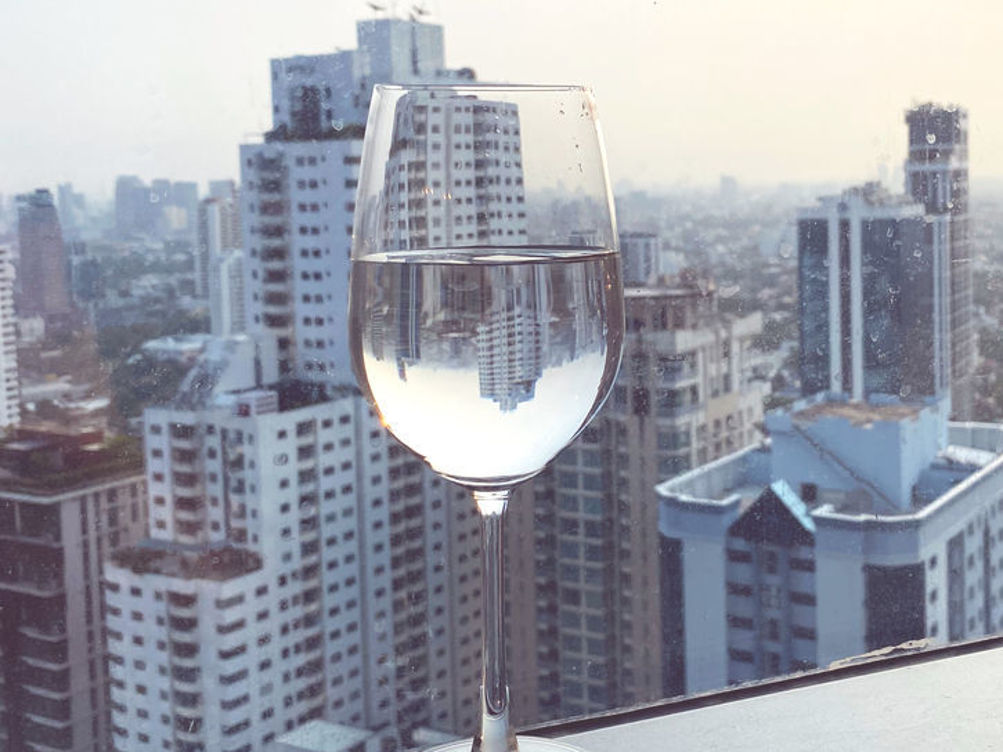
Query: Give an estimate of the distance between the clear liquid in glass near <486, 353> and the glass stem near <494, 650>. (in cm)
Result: The estimated distance from the glass stem near <494, 650> to the clear liquid in glass near <486, 353> is 9 cm.
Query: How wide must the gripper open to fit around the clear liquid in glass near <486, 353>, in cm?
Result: The width across the clear liquid in glass near <486, 353> works out to 7 cm.
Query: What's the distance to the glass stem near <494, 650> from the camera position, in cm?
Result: The glass stem near <494, 650> sits 47 cm from the camera.
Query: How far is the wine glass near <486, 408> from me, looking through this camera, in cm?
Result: From the viewpoint of this photo, the wine glass near <486, 408> is 44 cm away.
